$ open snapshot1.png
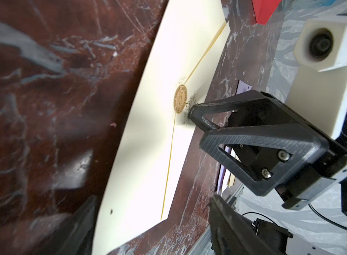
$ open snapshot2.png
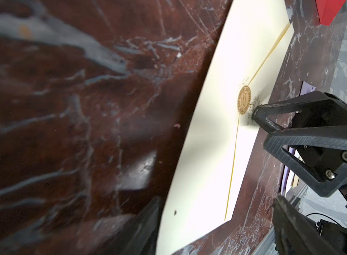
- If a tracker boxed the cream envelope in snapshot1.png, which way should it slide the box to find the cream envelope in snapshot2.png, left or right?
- right
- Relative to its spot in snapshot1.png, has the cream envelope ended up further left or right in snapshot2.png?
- right
